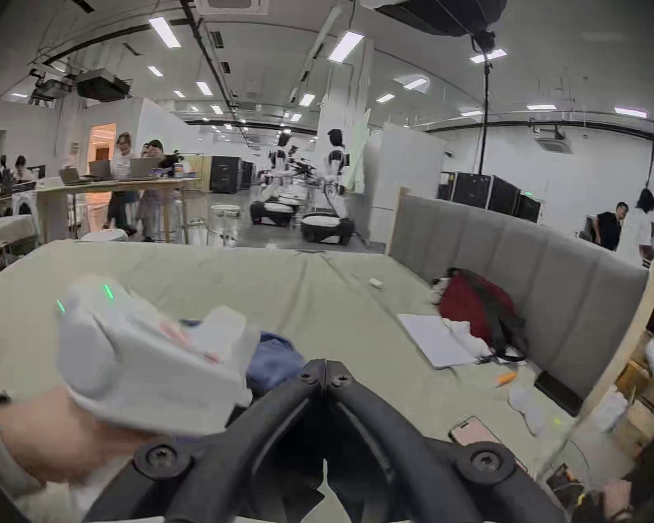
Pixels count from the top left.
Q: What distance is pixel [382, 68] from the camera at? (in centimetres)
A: In camera coordinates, pixel [382, 68] has a depth of 526.4 centimetres.
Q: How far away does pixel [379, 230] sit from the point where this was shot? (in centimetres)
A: Pixel [379, 230] sits 328.4 centimetres from the camera.
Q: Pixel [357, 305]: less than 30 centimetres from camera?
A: No
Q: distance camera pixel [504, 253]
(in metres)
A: The range from the camera to pixel [504, 253] is 0.576 metres.
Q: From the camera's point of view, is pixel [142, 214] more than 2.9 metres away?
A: No
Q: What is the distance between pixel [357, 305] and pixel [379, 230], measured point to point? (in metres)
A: Straight-line distance, pixel [357, 305] to pixel [379, 230]: 2.737 metres.
